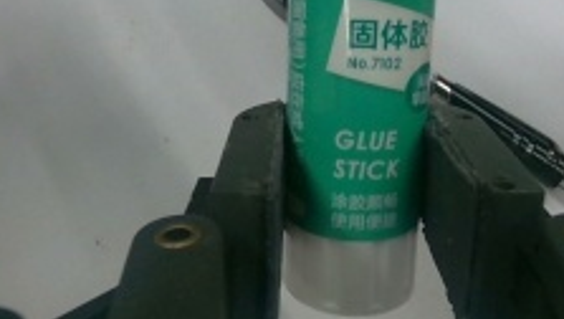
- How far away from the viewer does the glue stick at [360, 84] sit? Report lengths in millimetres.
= 81
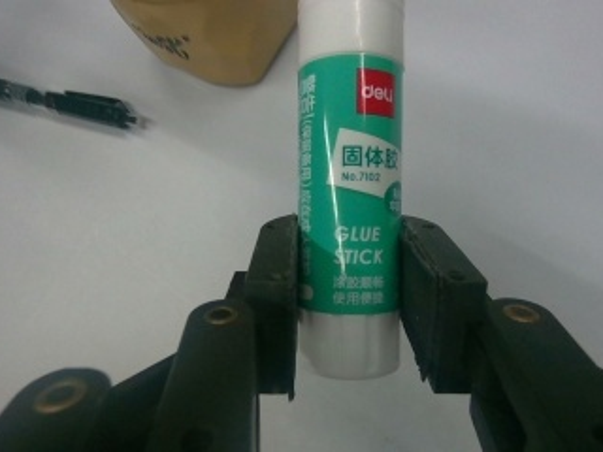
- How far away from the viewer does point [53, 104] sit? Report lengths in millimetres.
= 220
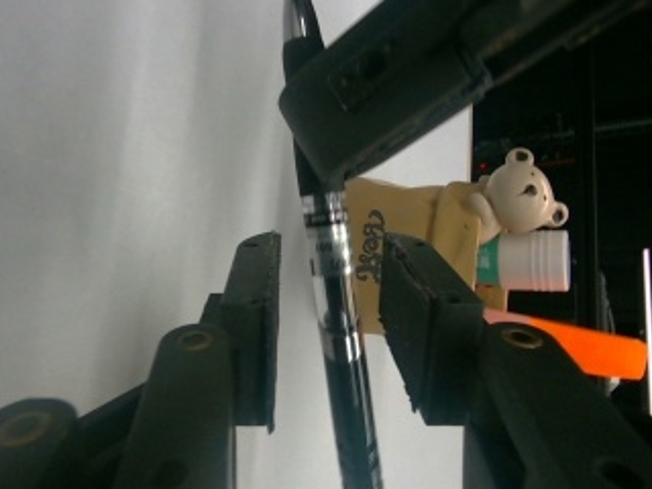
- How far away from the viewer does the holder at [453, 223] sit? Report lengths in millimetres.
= 187
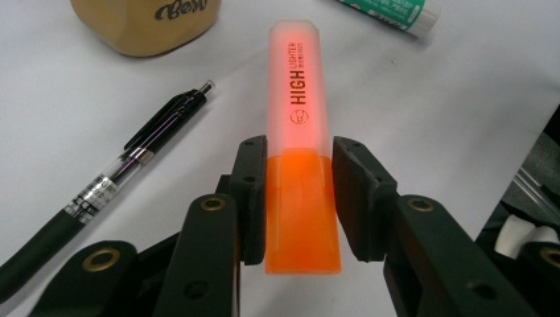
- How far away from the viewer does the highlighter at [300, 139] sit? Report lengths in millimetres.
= 97
